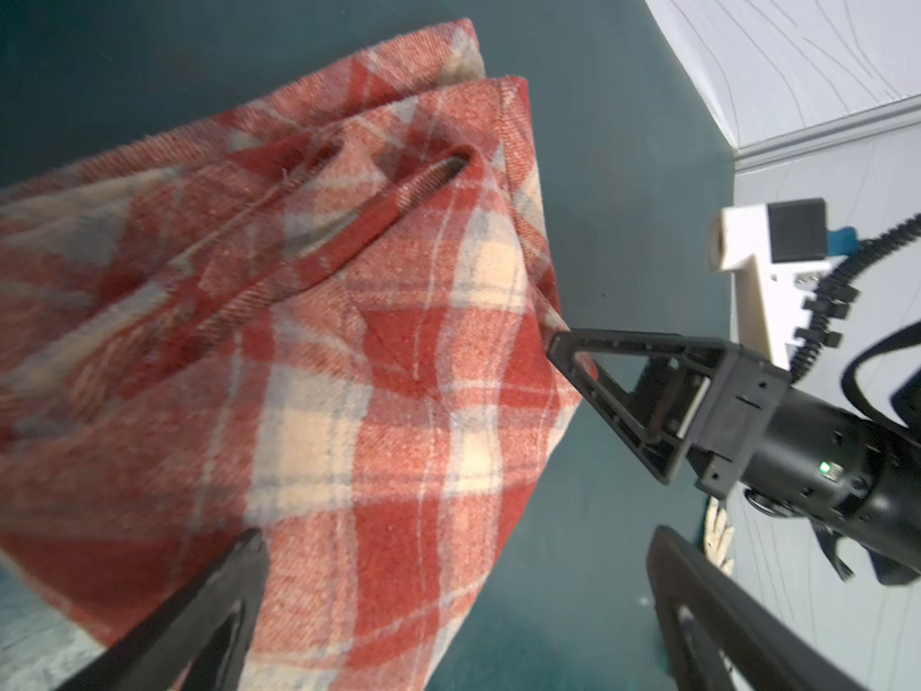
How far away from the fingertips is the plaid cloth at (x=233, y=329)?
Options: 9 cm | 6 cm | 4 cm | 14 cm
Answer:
9 cm
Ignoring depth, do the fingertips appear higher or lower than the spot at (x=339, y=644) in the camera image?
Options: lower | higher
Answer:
higher
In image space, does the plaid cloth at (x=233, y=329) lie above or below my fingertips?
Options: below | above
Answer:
above
